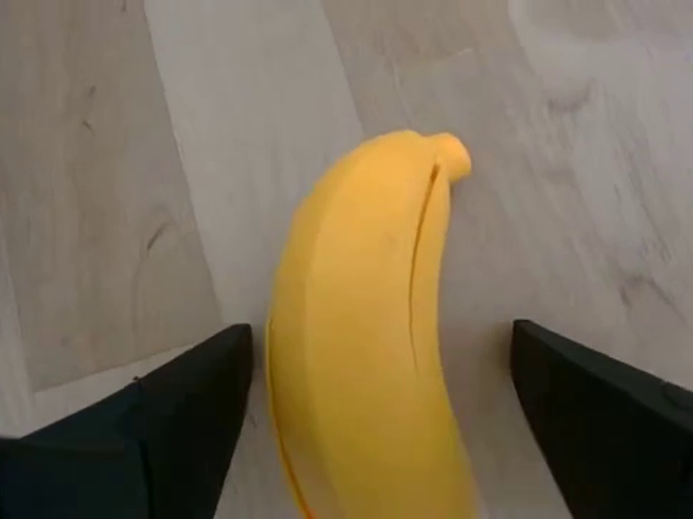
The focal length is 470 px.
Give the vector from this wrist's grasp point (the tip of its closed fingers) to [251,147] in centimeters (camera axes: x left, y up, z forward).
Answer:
(3.1, 4.7, 0.6)

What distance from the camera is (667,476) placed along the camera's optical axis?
0.204 ft

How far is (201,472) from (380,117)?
0.088 metres

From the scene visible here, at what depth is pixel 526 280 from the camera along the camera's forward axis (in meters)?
0.110

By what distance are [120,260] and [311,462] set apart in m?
0.066

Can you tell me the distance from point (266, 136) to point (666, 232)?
3.89 inches

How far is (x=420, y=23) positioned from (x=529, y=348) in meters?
0.085

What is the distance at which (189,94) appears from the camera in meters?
0.117

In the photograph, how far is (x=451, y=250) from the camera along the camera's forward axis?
4.36 inches

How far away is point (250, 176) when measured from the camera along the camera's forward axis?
114mm

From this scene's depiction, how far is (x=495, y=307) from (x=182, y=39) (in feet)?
0.340

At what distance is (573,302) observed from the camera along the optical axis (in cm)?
10.9

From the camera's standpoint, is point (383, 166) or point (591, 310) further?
point (591, 310)

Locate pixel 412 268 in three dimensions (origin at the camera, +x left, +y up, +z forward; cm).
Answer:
(-1.1, -0.2, 8.2)

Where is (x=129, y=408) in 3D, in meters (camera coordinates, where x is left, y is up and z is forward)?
(0.030, -0.021, 0.064)

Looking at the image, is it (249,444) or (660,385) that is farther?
(249,444)

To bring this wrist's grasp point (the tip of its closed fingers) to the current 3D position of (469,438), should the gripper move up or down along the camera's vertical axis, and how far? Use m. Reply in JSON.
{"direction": "down", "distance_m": 0.021}

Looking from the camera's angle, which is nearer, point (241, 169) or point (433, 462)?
point (433, 462)

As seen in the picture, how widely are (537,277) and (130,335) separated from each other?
0.312ft

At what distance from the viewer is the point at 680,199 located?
114 millimetres

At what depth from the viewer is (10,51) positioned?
11.9cm

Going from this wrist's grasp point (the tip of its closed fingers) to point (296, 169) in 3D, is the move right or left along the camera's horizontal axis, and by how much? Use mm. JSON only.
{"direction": "left", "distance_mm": 20}

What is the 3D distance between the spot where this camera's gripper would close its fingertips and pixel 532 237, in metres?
0.044

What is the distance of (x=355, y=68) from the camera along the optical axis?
119 mm

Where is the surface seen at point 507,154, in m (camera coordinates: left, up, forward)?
(-0.039, 0.026, 0.115)
